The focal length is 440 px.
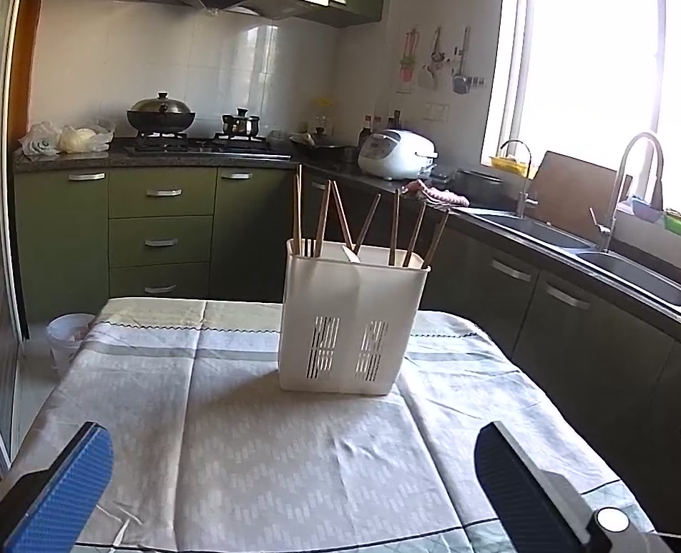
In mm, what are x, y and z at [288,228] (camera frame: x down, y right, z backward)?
(-232, -245, -2091)

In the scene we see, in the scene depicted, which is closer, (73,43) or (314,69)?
(73,43)

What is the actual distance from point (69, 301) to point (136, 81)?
1.15 metres

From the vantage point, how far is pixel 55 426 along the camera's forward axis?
33.4 cm

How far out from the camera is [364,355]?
0.47 meters

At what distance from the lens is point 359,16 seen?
6.886 feet

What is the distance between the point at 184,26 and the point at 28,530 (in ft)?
7.98

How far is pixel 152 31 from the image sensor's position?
1850mm

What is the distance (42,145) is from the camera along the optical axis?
1.49m

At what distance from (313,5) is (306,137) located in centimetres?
69.1

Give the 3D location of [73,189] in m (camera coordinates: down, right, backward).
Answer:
(-0.360, -1.031, -1.473)

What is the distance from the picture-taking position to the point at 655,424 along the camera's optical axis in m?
0.76

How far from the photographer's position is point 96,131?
1.71 m

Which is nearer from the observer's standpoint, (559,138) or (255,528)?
(255,528)

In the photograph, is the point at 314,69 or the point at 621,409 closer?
the point at 621,409

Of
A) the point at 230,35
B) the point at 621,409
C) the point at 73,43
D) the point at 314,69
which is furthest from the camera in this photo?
the point at 314,69

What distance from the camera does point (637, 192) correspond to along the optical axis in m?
1.33

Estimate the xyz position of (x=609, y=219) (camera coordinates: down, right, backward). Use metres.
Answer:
(-0.196, 0.878, -1.236)

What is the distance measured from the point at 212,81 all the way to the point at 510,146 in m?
1.53

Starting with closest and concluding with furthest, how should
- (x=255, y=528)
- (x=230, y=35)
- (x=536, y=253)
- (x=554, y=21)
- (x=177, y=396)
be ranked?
(x=255, y=528), (x=177, y=396), (x=536, y=253), (x=554, y=21), (x=230, y=35)

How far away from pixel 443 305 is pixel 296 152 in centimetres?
121.8

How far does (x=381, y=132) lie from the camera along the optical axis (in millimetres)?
1822

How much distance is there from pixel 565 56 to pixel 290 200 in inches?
56.06
